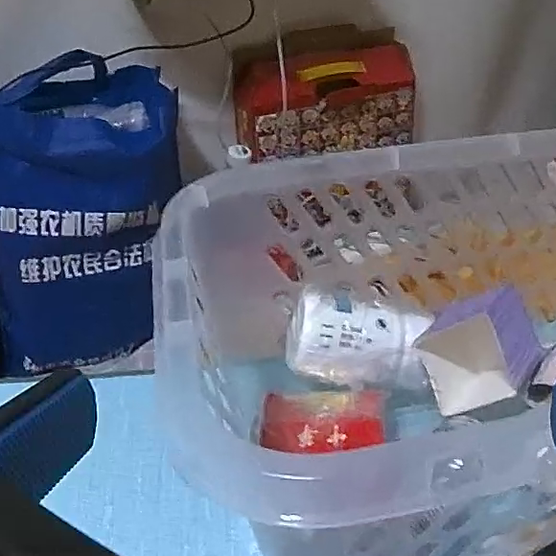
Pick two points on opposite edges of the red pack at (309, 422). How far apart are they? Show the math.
Physical size: about 5.7 cm
Edges: (260, 424), (384, 421)
Size in pixels = sqrt((384 - 260)^2 + (424 - 421)^2) = 124 px
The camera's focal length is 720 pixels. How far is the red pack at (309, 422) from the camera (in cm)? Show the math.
Depth = focal length * physical size / size in pixels = 720 * 5.7 / 124 = 33.1 cm
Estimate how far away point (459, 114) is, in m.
1.185
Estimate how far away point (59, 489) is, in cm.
32.1
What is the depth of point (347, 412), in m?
0.320
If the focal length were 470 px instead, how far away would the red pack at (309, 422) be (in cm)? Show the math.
Depth = focal length * physical size / size in pixels = 470 * 5.7 / 124 = 21.6 cm
